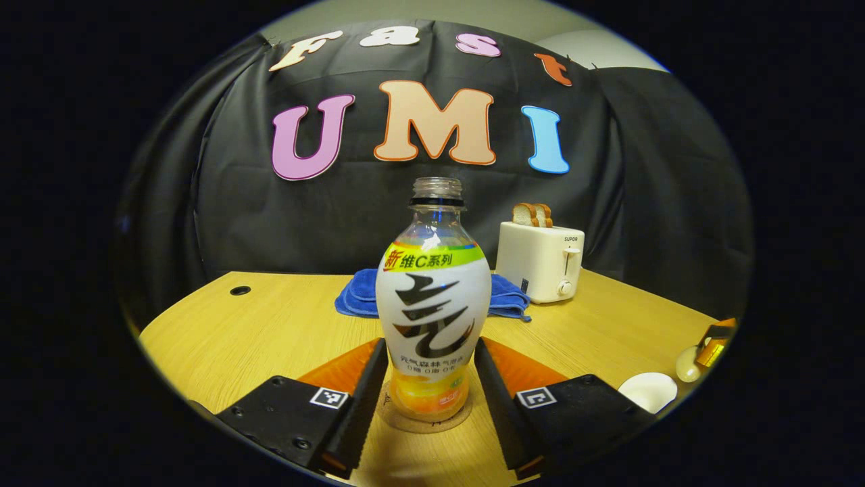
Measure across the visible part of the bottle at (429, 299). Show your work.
True size ≈ 5.8 cm
Edges: (376, 299), (489, 299)
Size in the image = 489 - 376 = 113 px
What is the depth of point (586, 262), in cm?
70.7
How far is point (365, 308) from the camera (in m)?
0.336
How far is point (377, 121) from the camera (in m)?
0.489
